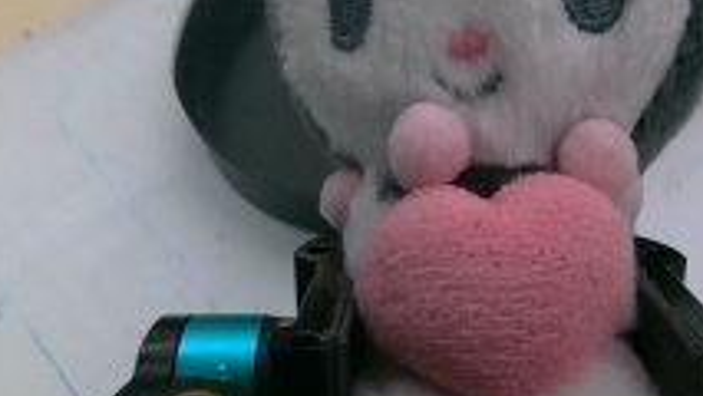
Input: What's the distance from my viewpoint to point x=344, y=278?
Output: It's 92 millimetres away.
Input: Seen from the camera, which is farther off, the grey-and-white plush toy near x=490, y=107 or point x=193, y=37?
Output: Point x=193, y=37, by depth.
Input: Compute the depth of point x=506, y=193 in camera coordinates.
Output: Estimated at 82 millimetres.
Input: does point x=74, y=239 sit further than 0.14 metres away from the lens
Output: Yep.
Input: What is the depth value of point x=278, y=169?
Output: Somewhere near 277 millimetres.
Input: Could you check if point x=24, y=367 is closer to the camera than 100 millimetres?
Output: Nope.
